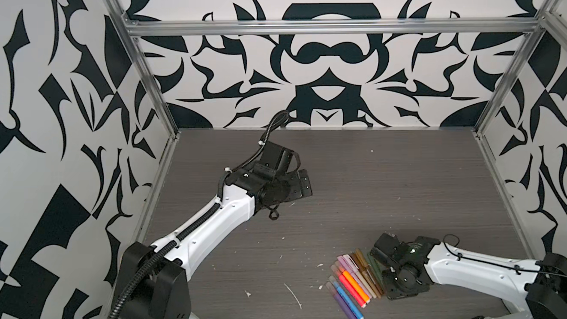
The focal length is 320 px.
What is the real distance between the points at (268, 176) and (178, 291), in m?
0.28
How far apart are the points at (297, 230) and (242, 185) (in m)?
0.40
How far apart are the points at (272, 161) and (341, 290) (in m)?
0.41
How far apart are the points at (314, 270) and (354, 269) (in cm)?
10.9
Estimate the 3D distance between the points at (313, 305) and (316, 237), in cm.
18.9
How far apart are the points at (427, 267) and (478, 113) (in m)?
0.85
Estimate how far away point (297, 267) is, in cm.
89.8
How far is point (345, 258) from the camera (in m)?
0.90
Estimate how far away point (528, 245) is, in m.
0.99
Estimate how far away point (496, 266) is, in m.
0.51
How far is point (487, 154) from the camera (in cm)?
122.4
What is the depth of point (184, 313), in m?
0.48
